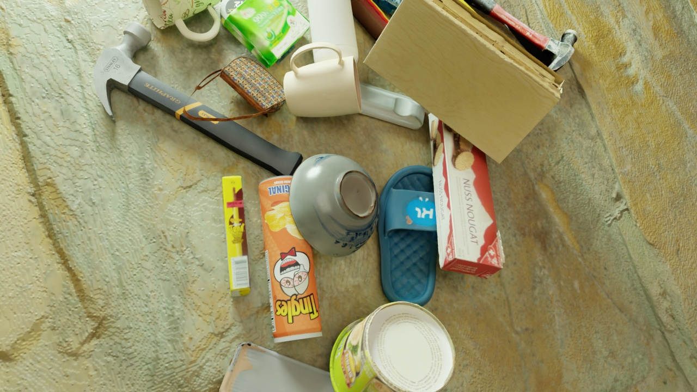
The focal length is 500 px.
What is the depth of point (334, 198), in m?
0.65
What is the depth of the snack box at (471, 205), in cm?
72.2
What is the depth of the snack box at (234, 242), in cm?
65.4
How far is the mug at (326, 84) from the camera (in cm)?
71.9
